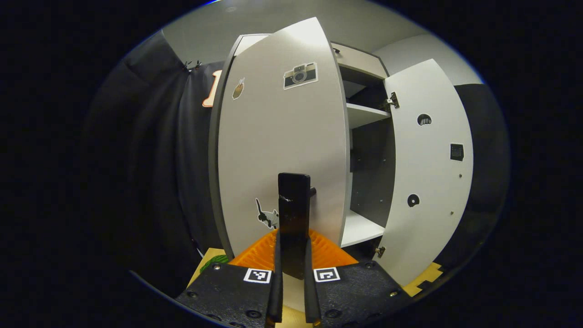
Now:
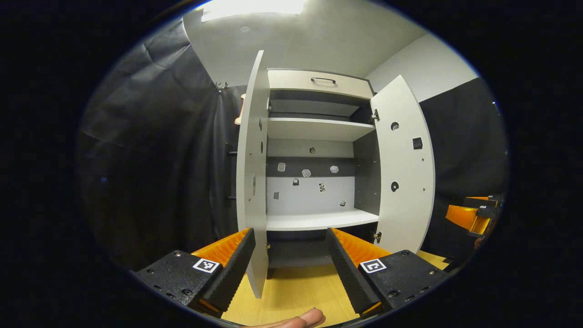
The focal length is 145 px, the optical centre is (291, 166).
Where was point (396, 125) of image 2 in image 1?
[426, 118]
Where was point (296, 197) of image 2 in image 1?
hidden
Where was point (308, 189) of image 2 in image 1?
hidden
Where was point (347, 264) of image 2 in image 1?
on the gripper
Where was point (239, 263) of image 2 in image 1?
on the gripper
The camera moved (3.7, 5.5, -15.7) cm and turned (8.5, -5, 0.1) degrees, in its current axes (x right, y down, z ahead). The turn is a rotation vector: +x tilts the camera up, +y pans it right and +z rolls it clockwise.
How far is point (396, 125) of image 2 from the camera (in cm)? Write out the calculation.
Same point in image 1: (426, 118)
Lens distortion: too large to triangulate
Depth by eye ≈ 42.5 cm
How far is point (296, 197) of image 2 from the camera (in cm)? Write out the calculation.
Same point in image 1: hidden, so can't triangulate
Depth by eye ≈ 79.0 cm
